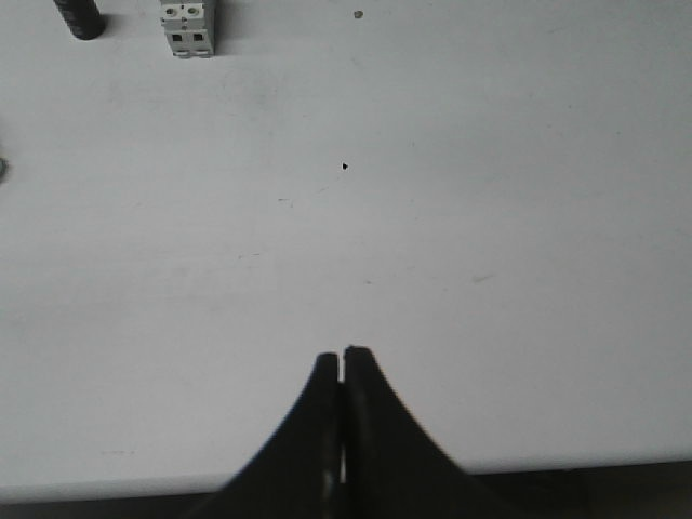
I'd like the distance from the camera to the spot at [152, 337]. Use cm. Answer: About 36.4 cm.
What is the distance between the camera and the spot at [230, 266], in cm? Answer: 38.7 cm from the camera.
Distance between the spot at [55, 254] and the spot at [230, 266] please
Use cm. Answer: Somewhere around 12.7 cm.
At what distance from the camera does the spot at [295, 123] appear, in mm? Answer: About 444 mm from the camera.
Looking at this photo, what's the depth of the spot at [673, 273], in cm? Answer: Looks like 39.1 cm.
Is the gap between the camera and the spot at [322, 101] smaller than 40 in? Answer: Yes.
